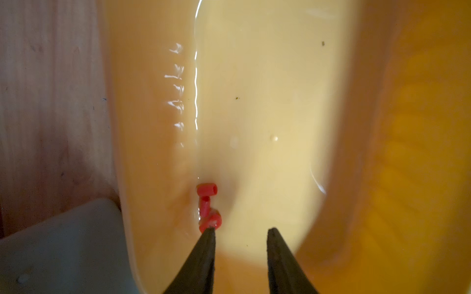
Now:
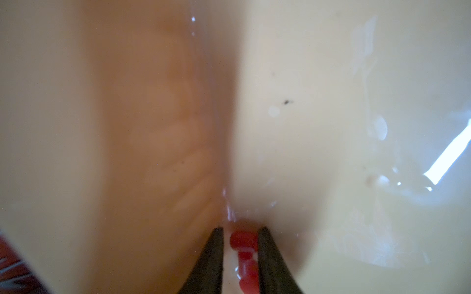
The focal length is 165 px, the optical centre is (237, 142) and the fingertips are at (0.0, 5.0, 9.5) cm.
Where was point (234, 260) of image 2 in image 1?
[197, 204]
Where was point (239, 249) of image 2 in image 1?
[201, 195]
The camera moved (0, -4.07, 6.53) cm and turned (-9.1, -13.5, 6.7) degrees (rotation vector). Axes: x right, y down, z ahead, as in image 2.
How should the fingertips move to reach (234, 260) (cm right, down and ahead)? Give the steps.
Match in image 1: (197, 204)
Lens distortion: small
Corrected for the turn = (197, 204) rotated by (9.1, 13.5, -6.7) degrees = (243, 176)
Shift in y = 176 − 260 = -84 px
Pixels from centre = 176 − 142 = 34 px
Depth = (focal length × move down − pixels from centre × move ahead) ÷ shift = (165 × (-4.07) − 34 × 6.53) ÷ (-84) = (-671.55 − 222.02) ÷ (-84) = -893.57 ÷ (-84) = 10.6 cm
Right of the camera ≈ -0.2 cm
Down from the camera ≈ 7.1 cm
From the fingertips = (right, down, depth) − fingertips = (-0.2, 7.1, 10.6) − (0.0, 5.0, 9.5) = (-0.2, 2.1, 1.1) cm
Would closing now pinch that exact spot? no
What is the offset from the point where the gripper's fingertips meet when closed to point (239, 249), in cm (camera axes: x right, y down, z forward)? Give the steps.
Match in image 1: (201, 195)
Lens distortion: small
Corrected for the turn = (201, 195) rotated by (9.1, 13.5, -6.7) degrees = (246, 168)
Shift in y = 168 − 249 = -81 px
Pixels from centre = 168 − 142 = 26 px
Depth = (focal length × move down − pixels from centre × move ahead) ÷ shift = (165 × (-4.07) − 26 × 6.53) ÷ (-81) = (-671.55 − 169.78) ÷ (-81) = -841.33 ÷ (-81) = 10.4 cm
Right of the camera ≈ 0.1 cm
Down from the camera ≈ 6.3 cm
From the fingertips = (right, down, depth) − fingertips = (0.1, 6.3, 10.4) − (0.0, 5.0, 9.5) = (0.1, 1.3, 0.9) cm
Would closing now pinch that exact spot? maybe
